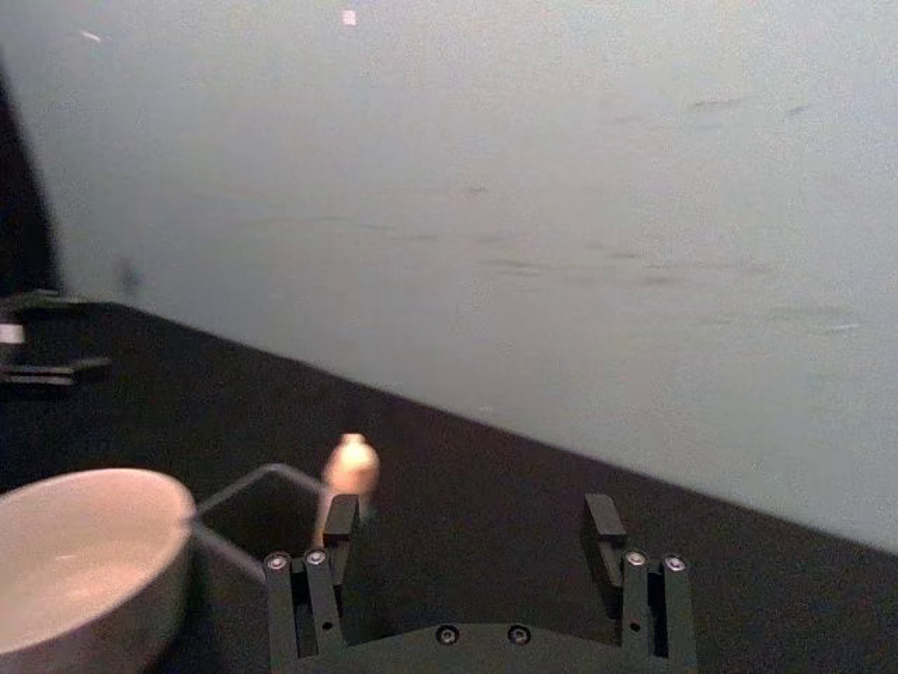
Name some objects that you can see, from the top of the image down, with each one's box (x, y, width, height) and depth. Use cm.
beige bottle: [313, 434, 66, 112]; 20.9 cm
white bowl: [0, 469, 195, 205]; 34.0 cm

